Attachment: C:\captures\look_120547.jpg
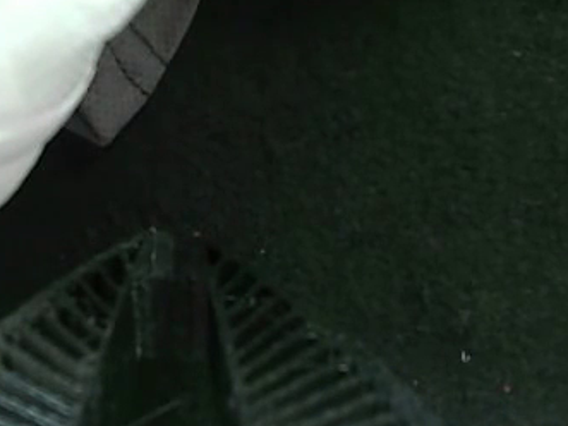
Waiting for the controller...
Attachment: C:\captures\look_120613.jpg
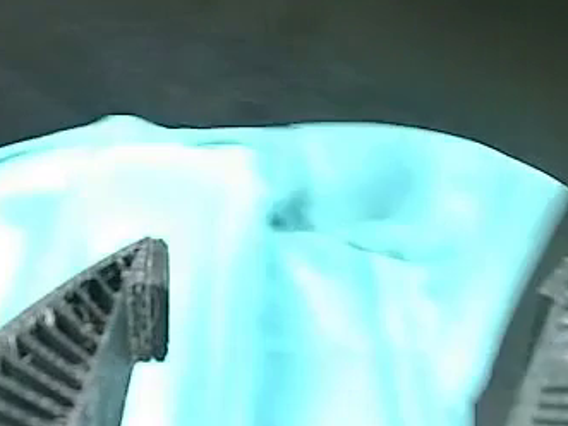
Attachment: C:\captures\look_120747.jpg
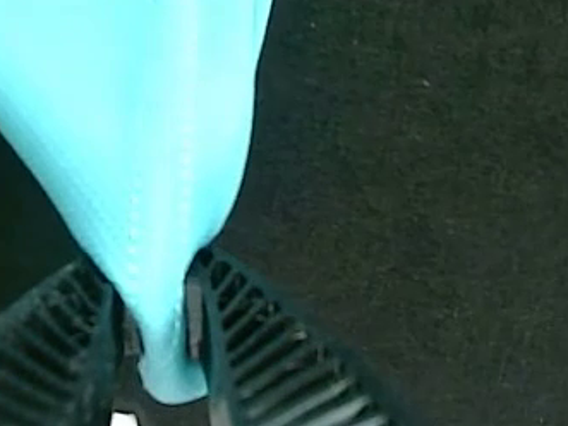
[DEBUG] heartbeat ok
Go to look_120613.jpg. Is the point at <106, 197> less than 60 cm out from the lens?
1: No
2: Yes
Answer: 2
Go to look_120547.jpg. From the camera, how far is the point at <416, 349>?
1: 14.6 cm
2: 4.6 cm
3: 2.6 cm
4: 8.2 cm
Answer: 1
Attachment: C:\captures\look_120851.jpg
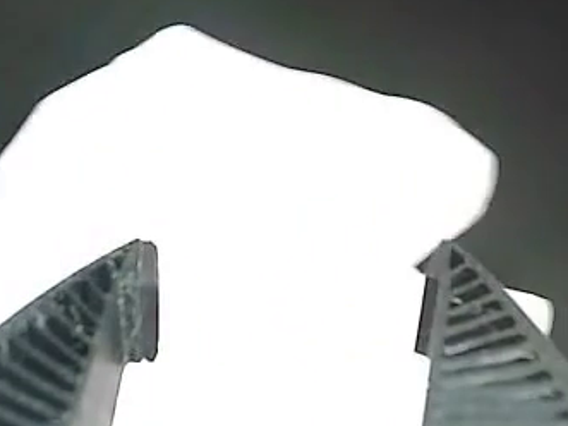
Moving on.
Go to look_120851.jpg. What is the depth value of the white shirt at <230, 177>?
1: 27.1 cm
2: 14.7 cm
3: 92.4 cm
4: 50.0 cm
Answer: 1
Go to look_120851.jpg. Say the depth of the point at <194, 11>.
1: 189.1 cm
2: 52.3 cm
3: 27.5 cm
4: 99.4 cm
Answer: 3
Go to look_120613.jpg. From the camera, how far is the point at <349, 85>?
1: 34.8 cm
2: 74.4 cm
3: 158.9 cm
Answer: 1
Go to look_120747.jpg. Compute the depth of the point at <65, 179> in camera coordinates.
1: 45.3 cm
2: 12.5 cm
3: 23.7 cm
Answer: 2
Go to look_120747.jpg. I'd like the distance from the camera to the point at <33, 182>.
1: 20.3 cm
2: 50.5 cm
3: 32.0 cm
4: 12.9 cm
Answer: 1
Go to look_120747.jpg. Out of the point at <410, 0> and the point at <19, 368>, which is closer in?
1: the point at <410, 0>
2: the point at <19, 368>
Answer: 2
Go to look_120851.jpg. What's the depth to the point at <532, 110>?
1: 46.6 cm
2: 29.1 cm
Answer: 2
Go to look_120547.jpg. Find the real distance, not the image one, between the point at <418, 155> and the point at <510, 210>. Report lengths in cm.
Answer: 1.9 cm
